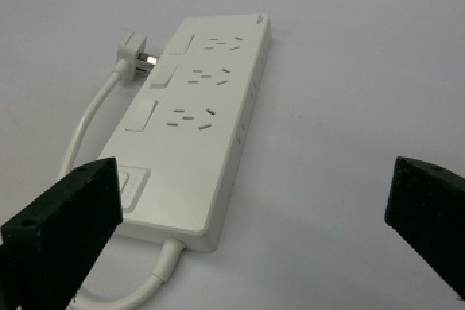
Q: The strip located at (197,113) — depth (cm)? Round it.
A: 20 cm
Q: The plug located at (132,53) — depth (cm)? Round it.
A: 25 cm
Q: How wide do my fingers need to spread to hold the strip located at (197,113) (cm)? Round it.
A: 9 cm
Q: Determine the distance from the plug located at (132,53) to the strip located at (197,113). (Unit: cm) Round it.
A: 10 cm
